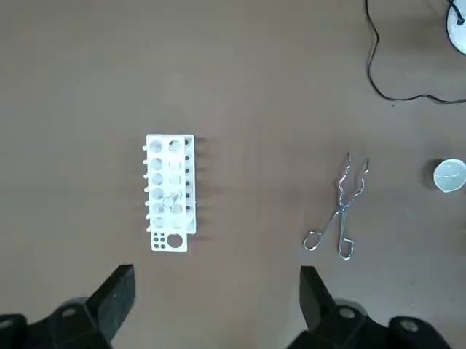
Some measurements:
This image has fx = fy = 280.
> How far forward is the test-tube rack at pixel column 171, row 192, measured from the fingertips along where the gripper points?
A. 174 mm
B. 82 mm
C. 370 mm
C
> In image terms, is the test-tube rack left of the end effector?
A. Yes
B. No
A
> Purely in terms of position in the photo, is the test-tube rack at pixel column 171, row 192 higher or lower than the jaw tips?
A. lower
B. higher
B
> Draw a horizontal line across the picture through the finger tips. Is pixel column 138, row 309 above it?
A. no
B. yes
A
